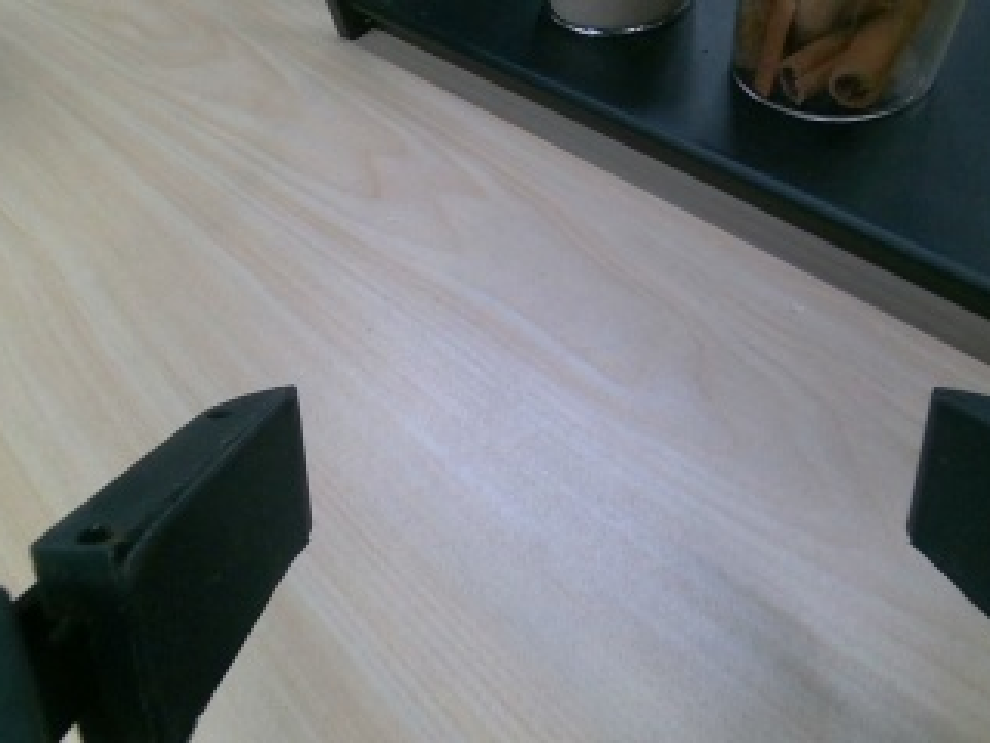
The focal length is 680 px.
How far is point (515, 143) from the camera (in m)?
0.24
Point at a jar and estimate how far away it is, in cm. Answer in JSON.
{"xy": [836, 57], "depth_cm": 19.7}
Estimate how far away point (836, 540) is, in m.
0.15
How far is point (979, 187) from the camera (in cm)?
18.7
